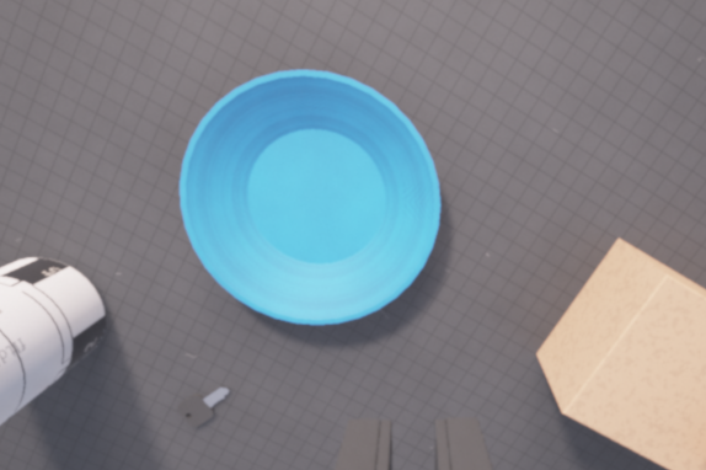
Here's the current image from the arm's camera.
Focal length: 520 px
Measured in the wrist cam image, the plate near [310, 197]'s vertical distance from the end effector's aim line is 5 millimeters up.
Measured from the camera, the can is 279 millimeters away.
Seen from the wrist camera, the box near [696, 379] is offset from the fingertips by 153 millimeters to the right.
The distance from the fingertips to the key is 311 millimeters.
